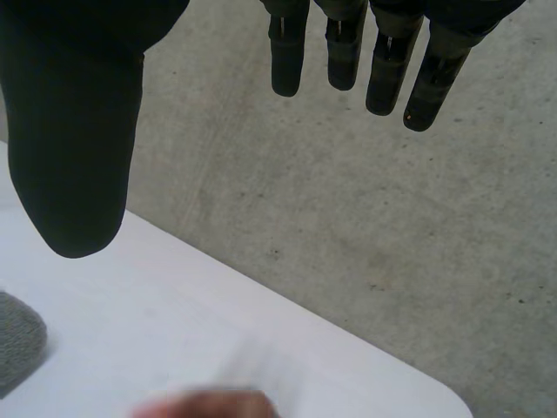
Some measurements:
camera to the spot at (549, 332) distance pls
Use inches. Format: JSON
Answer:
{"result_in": 23.7}
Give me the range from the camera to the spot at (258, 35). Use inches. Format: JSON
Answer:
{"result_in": 25.7}
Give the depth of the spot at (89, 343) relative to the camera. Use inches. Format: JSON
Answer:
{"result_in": 15.3}
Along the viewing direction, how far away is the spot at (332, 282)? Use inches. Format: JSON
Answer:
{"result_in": 26.9}
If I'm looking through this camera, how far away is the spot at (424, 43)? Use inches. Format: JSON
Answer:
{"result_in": 23.0}
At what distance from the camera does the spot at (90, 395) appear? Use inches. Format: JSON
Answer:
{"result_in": 13.0}
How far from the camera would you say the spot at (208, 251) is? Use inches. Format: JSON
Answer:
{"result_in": 29.1}
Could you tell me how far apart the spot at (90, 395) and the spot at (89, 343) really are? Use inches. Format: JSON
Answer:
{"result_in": 2.8}
